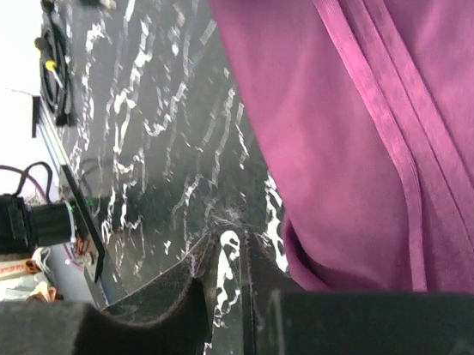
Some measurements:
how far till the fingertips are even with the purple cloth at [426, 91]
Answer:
32mm
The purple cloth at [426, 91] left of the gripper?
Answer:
no
